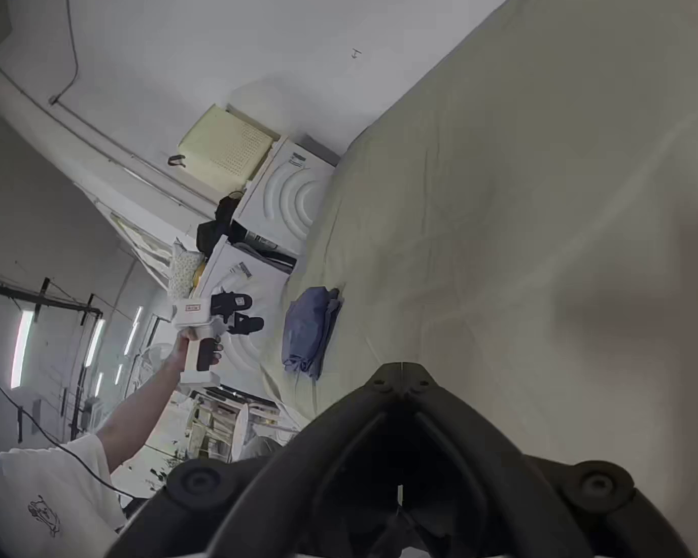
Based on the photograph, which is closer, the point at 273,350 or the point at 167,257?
the point at 273,350

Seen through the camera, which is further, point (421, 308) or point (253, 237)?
point (253, 237)

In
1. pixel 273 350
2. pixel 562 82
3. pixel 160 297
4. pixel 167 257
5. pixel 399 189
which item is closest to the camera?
pixel 562 82

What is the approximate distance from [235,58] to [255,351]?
1.402 m

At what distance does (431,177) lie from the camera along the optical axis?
0.427 m

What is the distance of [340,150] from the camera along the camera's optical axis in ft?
5.030

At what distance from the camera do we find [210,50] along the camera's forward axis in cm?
109.3

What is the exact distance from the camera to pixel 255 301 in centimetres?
120.9

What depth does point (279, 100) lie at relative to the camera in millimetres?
1316

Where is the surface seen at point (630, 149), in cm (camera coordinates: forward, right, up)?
(13.5, 22.3, 9.9)

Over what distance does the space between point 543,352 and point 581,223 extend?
10.8cm

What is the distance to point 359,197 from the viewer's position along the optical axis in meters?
0.754

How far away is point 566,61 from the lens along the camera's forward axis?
0.217 m

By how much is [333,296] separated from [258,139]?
1309 millimetres

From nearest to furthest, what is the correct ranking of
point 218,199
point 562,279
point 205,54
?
point 562,279
point 205,54
point 218,199

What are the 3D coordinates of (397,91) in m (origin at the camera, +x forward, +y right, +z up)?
(1.051, 0.185, 0.803)

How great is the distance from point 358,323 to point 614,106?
442 millimetres

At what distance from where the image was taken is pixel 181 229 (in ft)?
6.214

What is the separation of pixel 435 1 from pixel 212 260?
131.2 centimetres

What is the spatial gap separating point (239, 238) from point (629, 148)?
1.382m

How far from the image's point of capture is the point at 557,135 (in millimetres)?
214

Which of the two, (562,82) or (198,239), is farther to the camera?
(198,239)

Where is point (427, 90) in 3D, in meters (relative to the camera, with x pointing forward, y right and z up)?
(0.696, 0.214, 0.551)
